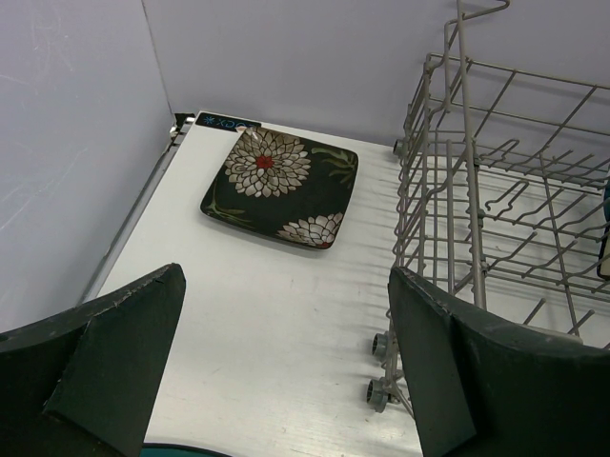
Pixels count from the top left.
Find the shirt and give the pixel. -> shirt not visible
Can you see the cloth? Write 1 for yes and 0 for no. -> 0
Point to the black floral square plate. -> (279, 186)
